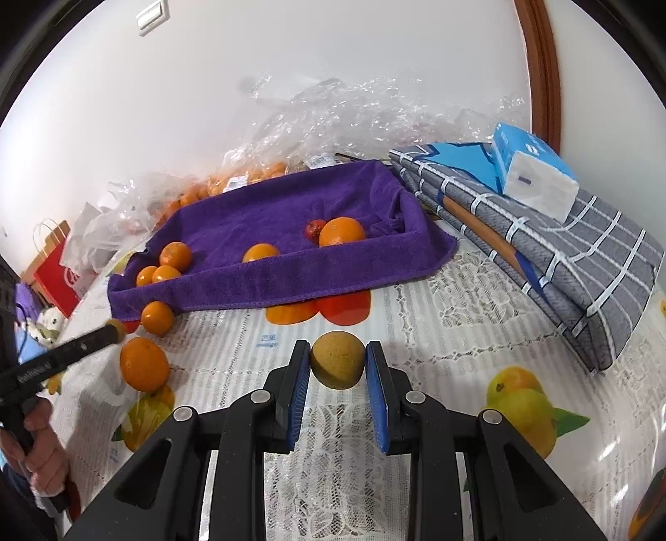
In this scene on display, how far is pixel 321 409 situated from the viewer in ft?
0.435

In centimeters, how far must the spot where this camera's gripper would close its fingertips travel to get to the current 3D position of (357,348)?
1.8

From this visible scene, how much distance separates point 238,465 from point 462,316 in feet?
0.519

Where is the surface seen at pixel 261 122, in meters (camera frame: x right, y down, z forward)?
(-0.151, -0.318, 0.418)

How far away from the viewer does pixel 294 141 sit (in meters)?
0.406

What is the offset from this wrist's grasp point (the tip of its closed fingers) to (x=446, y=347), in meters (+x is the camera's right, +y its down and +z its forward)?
(0.067, 0.004, 0.017)

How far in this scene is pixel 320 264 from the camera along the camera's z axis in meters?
0.185

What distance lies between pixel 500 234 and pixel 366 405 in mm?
157

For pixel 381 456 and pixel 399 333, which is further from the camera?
pixel 399 333

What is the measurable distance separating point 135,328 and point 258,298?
0.163 metres

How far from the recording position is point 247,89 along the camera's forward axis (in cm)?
37.7

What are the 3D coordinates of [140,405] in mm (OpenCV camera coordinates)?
(-158, 98, 141)

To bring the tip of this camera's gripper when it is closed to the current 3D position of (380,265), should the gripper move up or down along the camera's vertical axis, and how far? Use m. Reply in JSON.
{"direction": "up", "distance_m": 0.049}

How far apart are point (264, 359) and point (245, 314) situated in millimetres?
51

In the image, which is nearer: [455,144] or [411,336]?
[411,336]

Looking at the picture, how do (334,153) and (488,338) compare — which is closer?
(488,338)

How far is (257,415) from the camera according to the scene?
0.227 feet

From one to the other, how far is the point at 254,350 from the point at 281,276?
5.9 centimetres

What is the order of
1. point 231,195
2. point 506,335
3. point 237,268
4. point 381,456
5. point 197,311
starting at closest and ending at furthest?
point 381,456 < point 506,335 < point 237,268 < point 197,311 < point 231,195

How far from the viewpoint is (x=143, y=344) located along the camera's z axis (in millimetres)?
148

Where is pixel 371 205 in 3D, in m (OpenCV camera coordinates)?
(0.037, -0.084, 0.269)

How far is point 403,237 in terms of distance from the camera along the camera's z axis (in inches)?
7.00

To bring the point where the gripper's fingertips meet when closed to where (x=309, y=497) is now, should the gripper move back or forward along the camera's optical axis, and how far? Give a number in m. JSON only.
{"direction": "back", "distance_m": 0.037}

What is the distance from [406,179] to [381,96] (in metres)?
0.226

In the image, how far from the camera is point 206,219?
1.149 ft

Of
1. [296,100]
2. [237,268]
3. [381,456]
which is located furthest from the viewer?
[296,100]

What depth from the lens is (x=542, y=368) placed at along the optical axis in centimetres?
11.6
